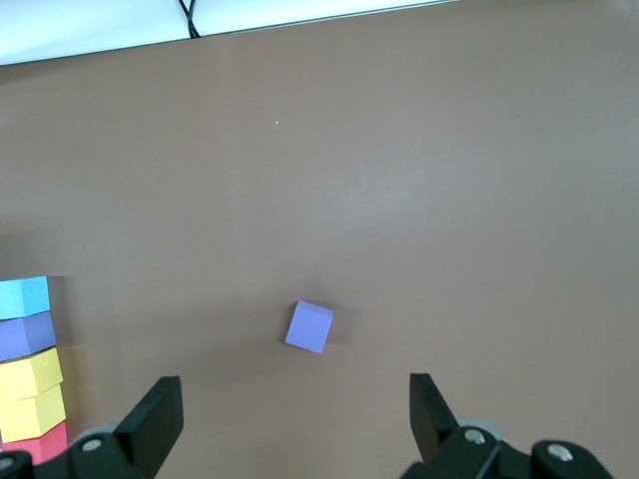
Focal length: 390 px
Which one is farther, camera-wise: the point at (581,343) or the point at (154,452)? Tell me briefly. Answer: The point at (581,343) is the more distant one.
What's the camera depth reading for the point at (251,17)? Tell me briefly. Answer: The depth is 0.642 metres.
Please verify whether the lens is less than 1 metre from the point at (490,403). (Y/N) Answer: Y
Kindly provide the distance between the point at (154,452) and the point at (581,343). Tell me briefly. Answer: Approximately 0.727 metres.
The point at (53,165) is how far from the camera? Tell me briefly. Answer: Close to 0.660 metres.
What's the depth to the point at (464,402)? Tell me briefly. Answer: Somewhere near 0.652 metres.
